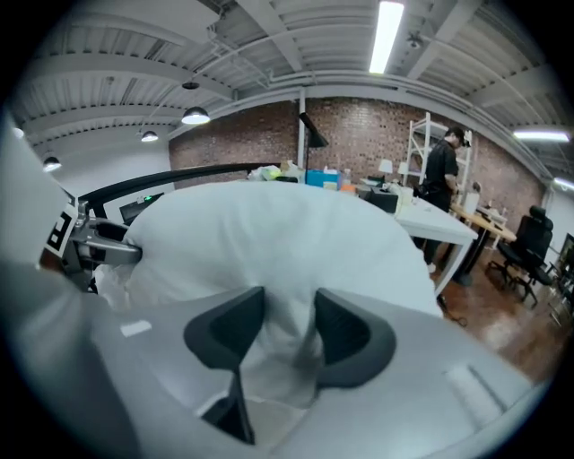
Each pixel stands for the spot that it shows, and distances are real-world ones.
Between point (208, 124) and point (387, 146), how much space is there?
15.432 feet

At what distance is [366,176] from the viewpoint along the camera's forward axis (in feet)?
7.792

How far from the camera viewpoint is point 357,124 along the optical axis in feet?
6.793

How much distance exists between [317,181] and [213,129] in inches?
159.89

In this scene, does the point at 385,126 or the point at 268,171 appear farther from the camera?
the point at 385,126

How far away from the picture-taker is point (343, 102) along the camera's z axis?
1984mm

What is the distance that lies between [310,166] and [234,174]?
2.115 m

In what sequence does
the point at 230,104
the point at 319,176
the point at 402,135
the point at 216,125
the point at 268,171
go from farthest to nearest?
the point at 216,125, the point at 230,104, the point at 402,135, the point at 319,176, the point at 268,171

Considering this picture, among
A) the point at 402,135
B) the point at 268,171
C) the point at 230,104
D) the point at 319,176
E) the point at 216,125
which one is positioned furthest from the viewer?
the point at 216,125

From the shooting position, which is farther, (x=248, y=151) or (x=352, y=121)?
(x=248, y=151)

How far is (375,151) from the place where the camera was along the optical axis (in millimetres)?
2138

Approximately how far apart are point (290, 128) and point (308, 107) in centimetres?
60.2

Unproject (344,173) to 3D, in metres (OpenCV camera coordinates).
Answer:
(0.430, -0.382, 0.951)

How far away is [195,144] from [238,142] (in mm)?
1985

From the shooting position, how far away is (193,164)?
397.0 centimetres

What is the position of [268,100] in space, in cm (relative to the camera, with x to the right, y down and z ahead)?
(-44.2, -276.2, 240.2)

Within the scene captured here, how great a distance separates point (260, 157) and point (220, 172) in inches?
88.81

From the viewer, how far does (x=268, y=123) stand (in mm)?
2651

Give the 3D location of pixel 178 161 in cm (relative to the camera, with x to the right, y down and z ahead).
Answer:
(-442.0, -247.9, 425.0)

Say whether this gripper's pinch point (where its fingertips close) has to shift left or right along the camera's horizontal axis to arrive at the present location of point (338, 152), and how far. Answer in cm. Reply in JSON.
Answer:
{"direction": "right", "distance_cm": 100.4}

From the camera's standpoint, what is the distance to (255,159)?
3104 millimetres

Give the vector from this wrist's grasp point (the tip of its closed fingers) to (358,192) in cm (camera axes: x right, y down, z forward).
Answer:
(49.0, -26.9, 75.4)

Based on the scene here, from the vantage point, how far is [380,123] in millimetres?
1893

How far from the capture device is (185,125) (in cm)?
326.2

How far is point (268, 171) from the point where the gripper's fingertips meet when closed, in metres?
0.805

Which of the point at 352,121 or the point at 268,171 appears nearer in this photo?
the point at 268,171
